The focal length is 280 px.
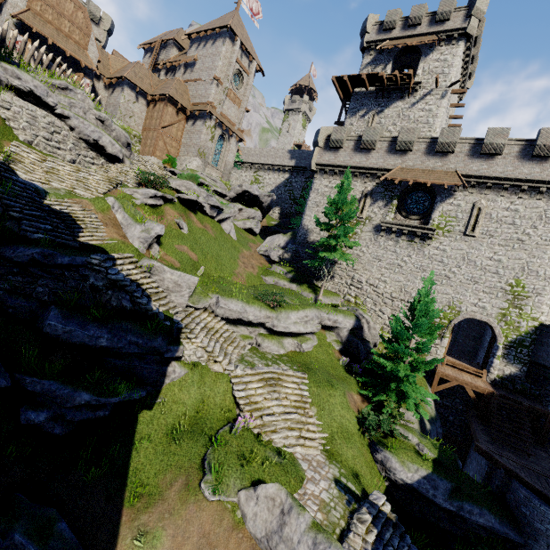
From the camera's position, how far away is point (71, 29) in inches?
972

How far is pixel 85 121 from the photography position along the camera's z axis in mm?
19878

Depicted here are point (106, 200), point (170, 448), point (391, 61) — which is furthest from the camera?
point (391, 61)

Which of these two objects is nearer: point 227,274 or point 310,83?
point 227,274

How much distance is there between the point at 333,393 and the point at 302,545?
758 centimetres

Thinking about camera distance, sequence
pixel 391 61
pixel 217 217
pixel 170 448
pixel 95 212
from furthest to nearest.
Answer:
pixel 391 61
pixel 217 217
pixel 95 212
pixel 170 448

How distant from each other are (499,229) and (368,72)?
75.8 ft

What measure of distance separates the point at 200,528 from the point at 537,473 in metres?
15.4

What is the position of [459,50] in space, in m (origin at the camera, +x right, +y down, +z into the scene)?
(17.91, -21.82, 28.05)

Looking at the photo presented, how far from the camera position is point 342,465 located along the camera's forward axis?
1185 centimetres

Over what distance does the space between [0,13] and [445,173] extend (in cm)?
3716

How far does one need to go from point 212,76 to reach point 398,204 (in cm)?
2475

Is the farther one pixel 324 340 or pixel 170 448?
pixel 324 340

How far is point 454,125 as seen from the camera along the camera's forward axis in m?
34.0

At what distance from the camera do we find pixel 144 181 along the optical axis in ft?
65.2

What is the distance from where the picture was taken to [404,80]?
29.5 m

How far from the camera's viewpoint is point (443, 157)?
2260 centimetres

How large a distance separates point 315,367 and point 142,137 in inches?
1215

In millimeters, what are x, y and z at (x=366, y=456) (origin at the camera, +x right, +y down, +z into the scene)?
(4163, 8325, 12987)

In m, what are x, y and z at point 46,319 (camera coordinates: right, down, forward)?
(-8.05, 1.55, 9.94)

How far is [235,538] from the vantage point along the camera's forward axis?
7981mm

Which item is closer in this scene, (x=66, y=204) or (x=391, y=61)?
(x=66, y=204)

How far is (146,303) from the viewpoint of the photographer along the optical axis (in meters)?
11.8
